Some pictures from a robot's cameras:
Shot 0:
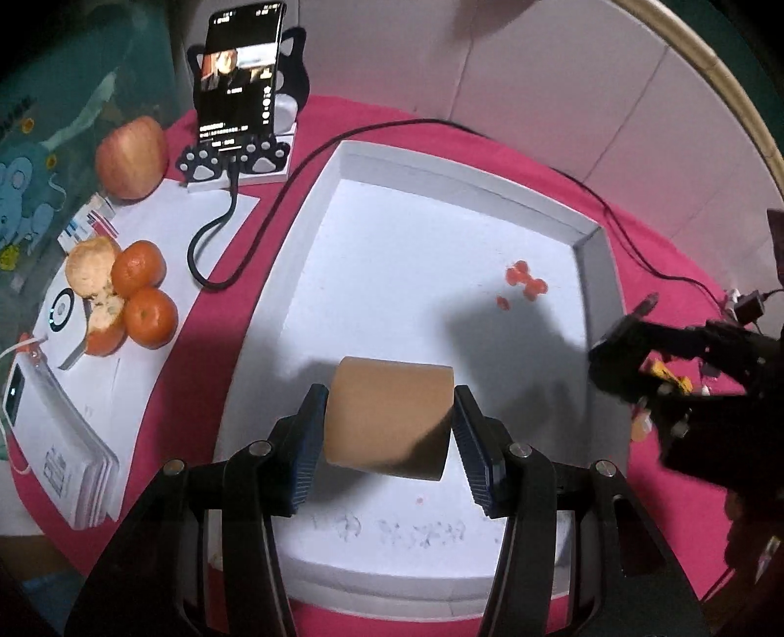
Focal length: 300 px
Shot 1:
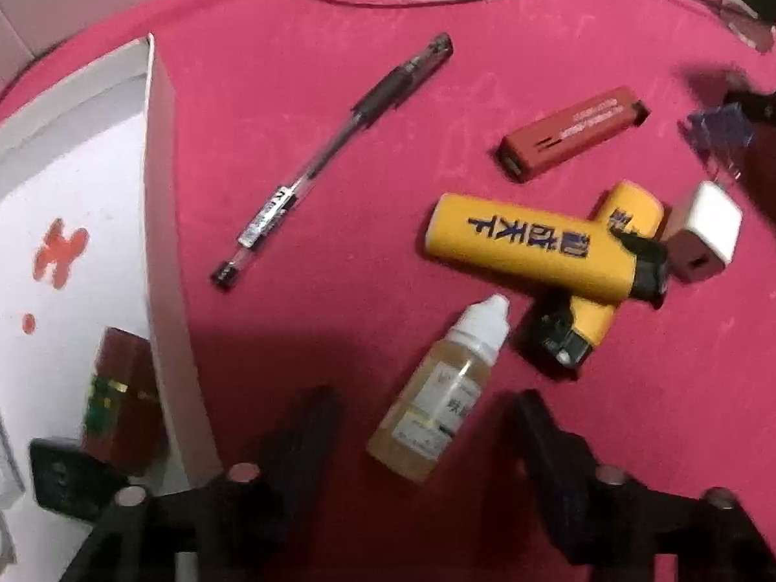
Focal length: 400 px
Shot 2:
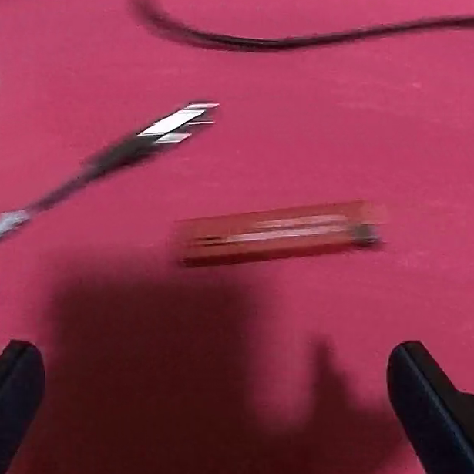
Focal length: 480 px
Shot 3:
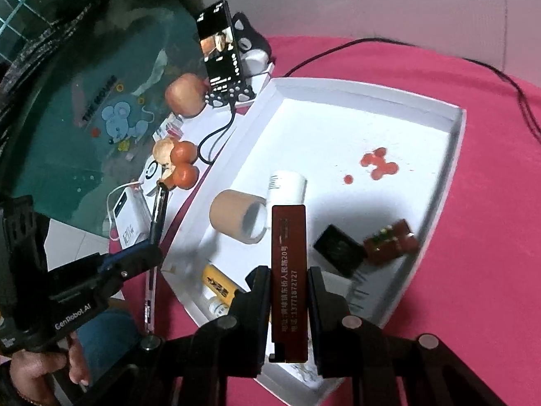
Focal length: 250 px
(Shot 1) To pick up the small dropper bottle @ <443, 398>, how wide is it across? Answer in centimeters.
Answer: 2.0 cm
